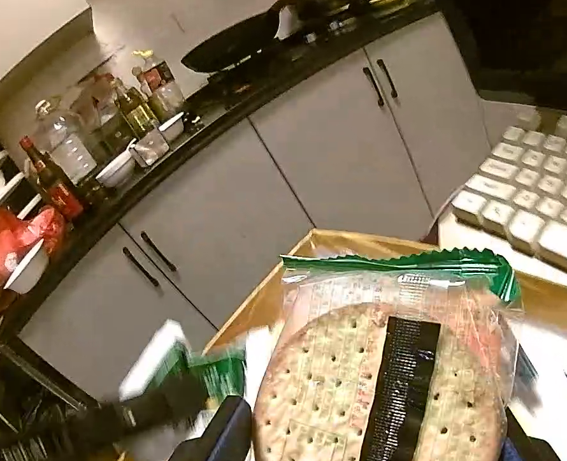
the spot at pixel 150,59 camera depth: 96.2cm.
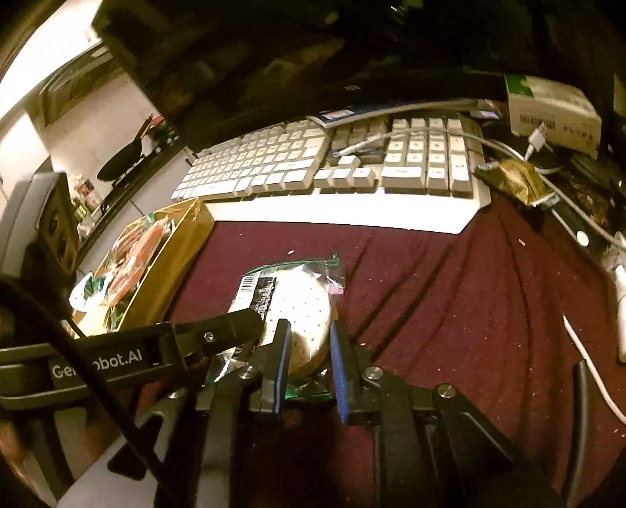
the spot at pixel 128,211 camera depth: 79.3cm.
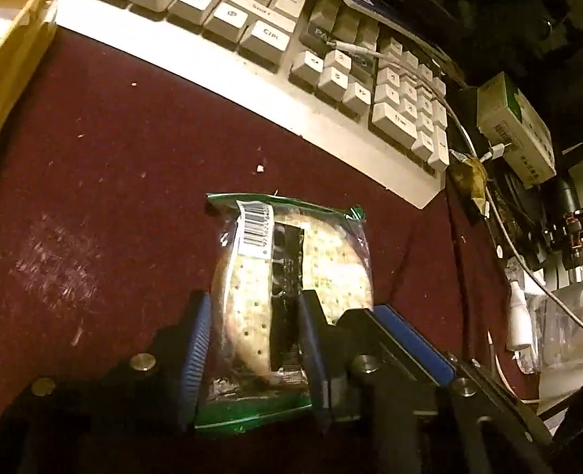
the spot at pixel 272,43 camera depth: 16.1cm.
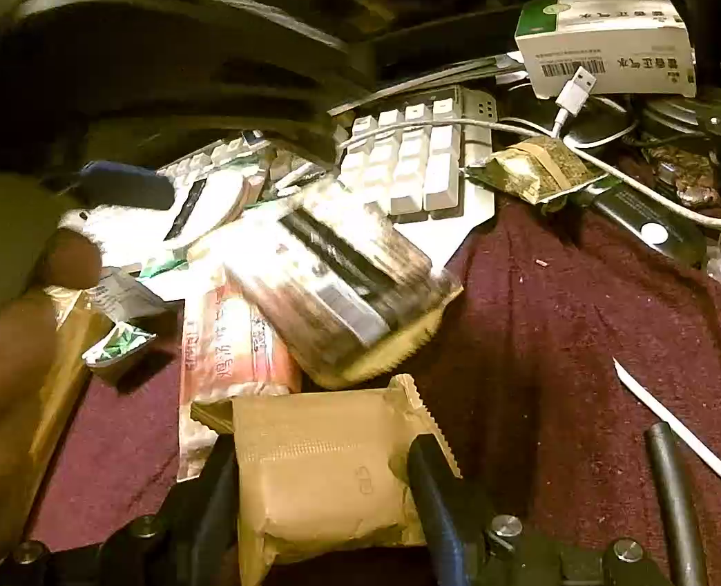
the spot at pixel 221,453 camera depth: 9.5cm.
